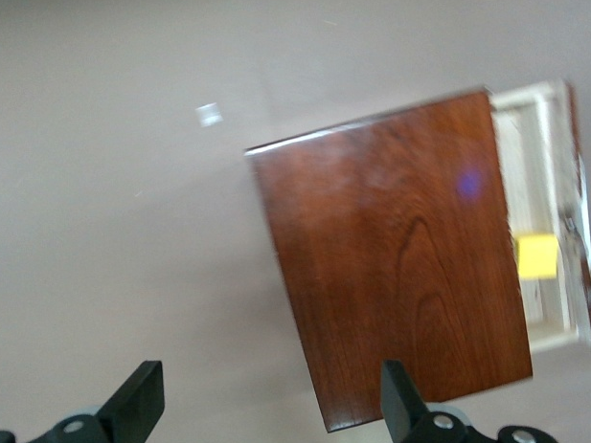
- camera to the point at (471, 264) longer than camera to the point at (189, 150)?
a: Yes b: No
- b
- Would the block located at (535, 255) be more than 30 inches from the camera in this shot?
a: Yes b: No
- b
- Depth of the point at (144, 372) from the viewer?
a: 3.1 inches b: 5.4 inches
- b
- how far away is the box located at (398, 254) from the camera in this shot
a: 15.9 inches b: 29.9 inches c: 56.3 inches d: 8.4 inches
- a
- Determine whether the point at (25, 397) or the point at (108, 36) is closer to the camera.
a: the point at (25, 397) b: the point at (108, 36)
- b
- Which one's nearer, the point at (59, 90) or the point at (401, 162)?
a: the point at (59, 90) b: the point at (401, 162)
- b
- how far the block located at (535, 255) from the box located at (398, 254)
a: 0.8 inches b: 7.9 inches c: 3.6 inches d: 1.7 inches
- b
